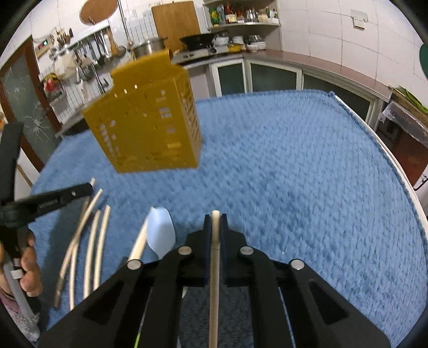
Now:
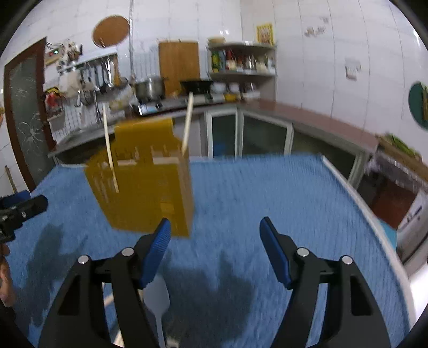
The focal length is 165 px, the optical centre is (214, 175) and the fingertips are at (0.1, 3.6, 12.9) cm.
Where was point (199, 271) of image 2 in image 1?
[209, 201]
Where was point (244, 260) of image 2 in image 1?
[259, 184]
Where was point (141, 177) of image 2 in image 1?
[138, 102]
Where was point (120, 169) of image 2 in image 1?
[117, 98]
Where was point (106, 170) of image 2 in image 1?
[104, 107]
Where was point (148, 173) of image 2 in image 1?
[145, 95]
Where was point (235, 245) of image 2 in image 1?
[247, 170]
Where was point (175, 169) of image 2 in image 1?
[173, 87]
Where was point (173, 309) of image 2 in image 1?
[179, 247]
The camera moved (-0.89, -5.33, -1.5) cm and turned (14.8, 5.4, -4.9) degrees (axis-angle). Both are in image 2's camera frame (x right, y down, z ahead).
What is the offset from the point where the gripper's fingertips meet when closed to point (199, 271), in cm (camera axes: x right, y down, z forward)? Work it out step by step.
Match in image 1: (209, 201)
Lens distortion: too large to triangulate
Depth by eye ≈ 19.6 cm
Right of the camera ≈ -2.0 cm
Down from the camera ≈ 12.9 cm
From the fingertips = (right, down, depth) − fingertips = (-2.0, 12.9, 19.6) − (0.1, 3.6, 12.9) = (-2.1, 9.3, 6.7) cm
If I closed now, would that point be between the fingertips? no
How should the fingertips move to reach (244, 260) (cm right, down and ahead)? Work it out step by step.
Match in image 1: (259, 184)
Lens distortion: too large to triangulate
Depth by eye ≈ 20.9 cm
Right of the camera ≈ 4.3 cm
Down from the camera ≈ 12.0 cm
From the fingertips = (right, down, depth) − fingertips = (4.3, 12.0, 20.9) − (0.1, 3.6, 12.9) = (4.2, 8.4, 8.0) cm
If I closed now, would that point be between the fingertips? no
